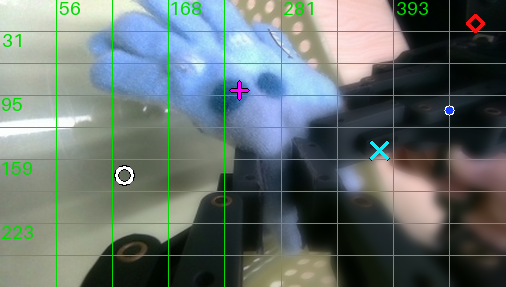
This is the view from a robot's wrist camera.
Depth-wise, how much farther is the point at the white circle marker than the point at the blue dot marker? 2 in
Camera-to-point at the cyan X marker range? 4 in
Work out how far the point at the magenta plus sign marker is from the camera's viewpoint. 4 in
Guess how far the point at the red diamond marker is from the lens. 6 in
